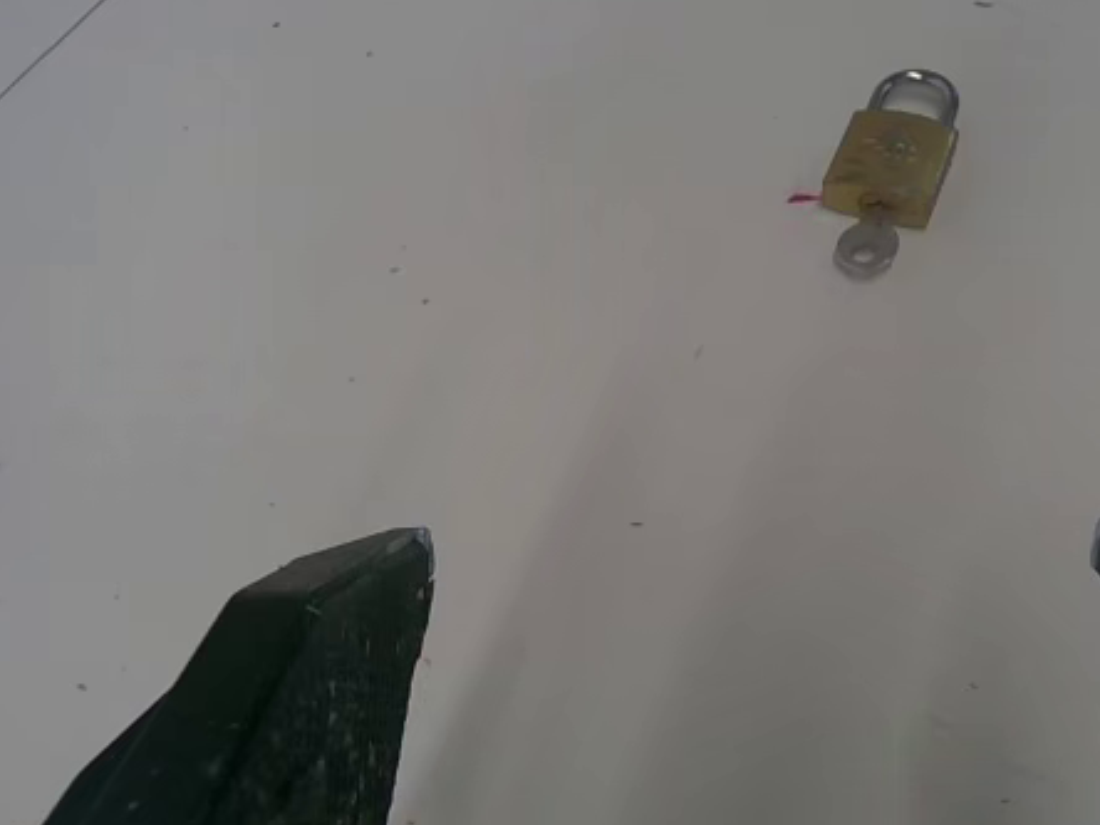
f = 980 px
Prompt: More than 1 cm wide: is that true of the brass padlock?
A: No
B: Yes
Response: B

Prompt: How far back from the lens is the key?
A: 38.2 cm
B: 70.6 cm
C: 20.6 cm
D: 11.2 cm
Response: C

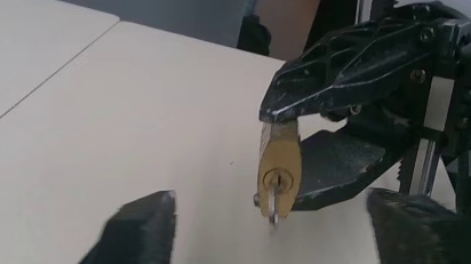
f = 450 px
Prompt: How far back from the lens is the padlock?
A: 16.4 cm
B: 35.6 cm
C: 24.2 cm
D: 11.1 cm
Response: D

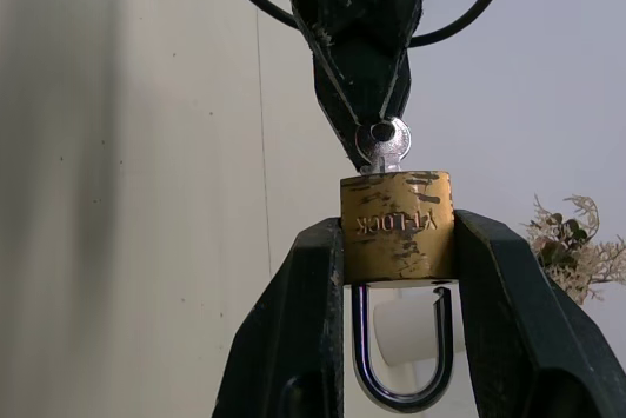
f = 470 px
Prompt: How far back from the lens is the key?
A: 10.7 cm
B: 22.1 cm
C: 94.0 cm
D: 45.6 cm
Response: A

